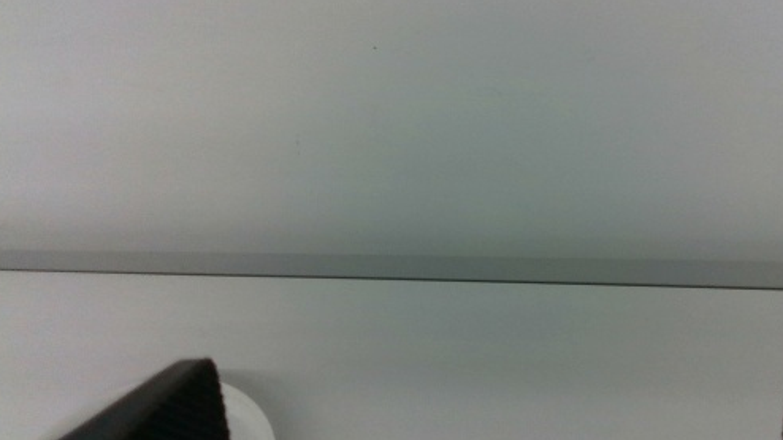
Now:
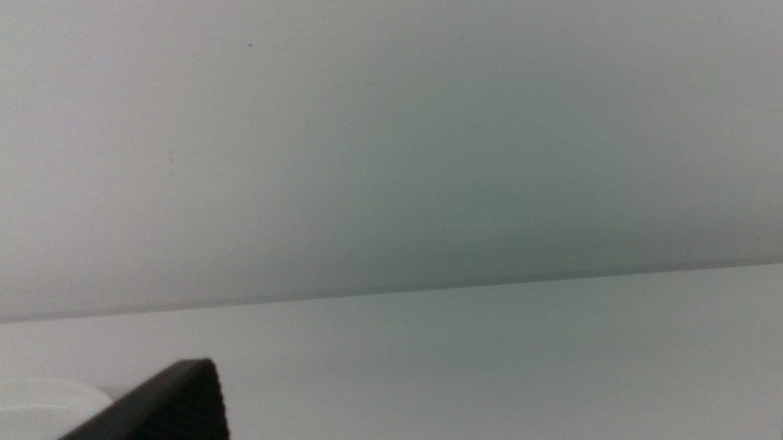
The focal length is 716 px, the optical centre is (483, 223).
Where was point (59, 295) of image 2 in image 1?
[218, 253]
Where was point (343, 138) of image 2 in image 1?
[470, 141]
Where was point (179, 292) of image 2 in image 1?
[320, 257]
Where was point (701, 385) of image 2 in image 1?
out of view
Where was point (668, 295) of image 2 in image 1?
[776, 329]
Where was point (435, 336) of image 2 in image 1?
[547, 358]
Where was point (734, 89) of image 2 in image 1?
out of view
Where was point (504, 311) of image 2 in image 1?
[614, 333]
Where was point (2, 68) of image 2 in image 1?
[158, 71]
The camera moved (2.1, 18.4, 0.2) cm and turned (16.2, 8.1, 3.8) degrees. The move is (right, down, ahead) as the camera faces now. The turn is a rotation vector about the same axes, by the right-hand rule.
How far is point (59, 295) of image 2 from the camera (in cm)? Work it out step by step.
Same point in image 1: (218, 253)
Lens distortion: small
Without the rotation = (218, 253) rotated by (-16.2, -8.1, -3.8) degrees = (85, 498)
Shift in y = 498 − 295 = 203 px
Pixels from centre = 498 − 223 = 275 px
Depth = (focal length × move down − pixels from centre × move ahead) ÷ shift = (716 × 18.4 − 275 × 0.2) ÷ 203 = (13174.4 − 55) ÷ 203 = 13119.4 ÷ 203 = 64.6 cm
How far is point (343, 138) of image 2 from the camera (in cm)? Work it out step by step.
Same point in image 1: (470, 141)
Lens distortion: small
Without the rotation = (470, 141) rotated by (-16.2, -8.1, -3.8) degrees = (368, 350)
Shift in y = 350 − 138 = 212 px
Pixels from centre = 350 − 223 = 127 px
Depth = (focal length × move down − pixels from centre × move ahead) ÷ shift = (716 × 18.4 − 127 × 0.2) ÷ 212 = (13174.4 − 25.4) ÷ 212 = 13149 ÷ 212 = 62.0 cm
